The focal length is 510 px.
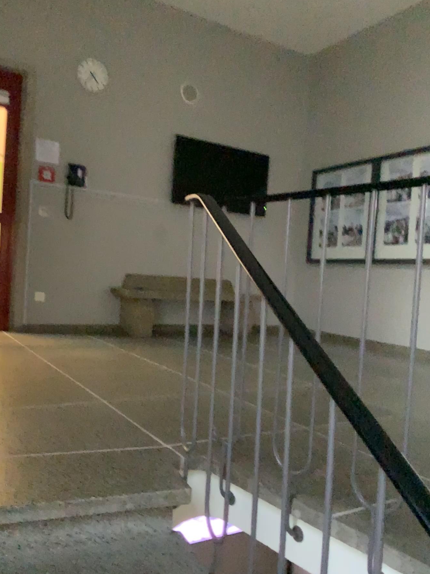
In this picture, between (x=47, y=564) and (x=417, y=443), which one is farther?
(x=417, y=443)

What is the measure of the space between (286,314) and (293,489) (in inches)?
34.8

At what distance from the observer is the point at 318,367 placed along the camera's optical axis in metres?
0.97

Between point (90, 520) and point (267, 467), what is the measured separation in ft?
2.29

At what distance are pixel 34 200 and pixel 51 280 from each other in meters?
0.78

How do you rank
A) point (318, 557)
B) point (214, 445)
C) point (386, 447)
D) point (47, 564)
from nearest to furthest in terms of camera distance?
point (386, 447) → point (47, 564) → point (318, 557) → point (214, 445)

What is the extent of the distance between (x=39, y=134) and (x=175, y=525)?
4.16 m

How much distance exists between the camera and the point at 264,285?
1113 millimetres

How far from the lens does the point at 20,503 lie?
55.6 inches

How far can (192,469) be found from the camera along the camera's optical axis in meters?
1.81

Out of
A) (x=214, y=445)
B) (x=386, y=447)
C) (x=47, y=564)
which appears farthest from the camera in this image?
(x=214, y=445)

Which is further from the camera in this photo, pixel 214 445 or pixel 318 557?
pixel 214 445

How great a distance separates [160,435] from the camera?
203cm

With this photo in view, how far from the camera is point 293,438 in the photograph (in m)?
2.09

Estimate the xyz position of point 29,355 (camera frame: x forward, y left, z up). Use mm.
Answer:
(3462, 1254, -465)

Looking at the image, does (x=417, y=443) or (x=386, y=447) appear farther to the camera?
(x=417, y=443)

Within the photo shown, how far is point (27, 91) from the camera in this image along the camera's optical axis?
479 cm

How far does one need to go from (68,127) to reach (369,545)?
4863 millimetres

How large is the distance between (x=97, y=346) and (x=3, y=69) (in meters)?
2.75

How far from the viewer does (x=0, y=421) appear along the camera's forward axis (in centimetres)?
205

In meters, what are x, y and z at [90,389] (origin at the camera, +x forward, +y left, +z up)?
(2.67, 0.65, -0.54)

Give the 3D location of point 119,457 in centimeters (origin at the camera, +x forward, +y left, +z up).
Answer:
(175, 33, -58)

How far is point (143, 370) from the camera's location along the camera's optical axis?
3317 millimetres
